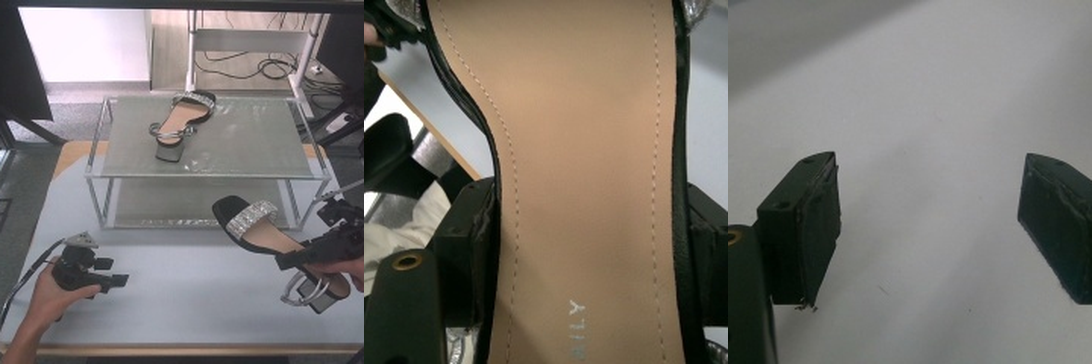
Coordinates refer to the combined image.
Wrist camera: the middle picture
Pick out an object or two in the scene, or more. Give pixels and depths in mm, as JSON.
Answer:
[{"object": "tan insole", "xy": [584, 152], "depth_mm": 79}]

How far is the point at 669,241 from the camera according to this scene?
7.5 cm

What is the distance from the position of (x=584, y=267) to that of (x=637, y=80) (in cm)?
4.6

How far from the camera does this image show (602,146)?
79 millimetres

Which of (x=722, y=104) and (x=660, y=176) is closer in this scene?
(x=660, y=176)

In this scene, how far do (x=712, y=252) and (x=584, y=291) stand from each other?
0.03 m

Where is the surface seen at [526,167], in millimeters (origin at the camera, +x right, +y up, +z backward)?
(-5, 3, -80)

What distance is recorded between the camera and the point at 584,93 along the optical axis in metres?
0.08

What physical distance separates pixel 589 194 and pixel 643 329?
0.03 metres

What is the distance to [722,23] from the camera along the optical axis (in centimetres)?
27.3

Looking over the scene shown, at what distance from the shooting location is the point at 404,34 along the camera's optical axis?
0.34m

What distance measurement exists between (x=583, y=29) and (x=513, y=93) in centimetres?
2.3

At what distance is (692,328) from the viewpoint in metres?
0.07

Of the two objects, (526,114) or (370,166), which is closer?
(526,114)

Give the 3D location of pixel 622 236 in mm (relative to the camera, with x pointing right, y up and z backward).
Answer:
(18, -12, -76)

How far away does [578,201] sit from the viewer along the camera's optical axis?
7.8cm

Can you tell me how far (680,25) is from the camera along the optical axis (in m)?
0.08
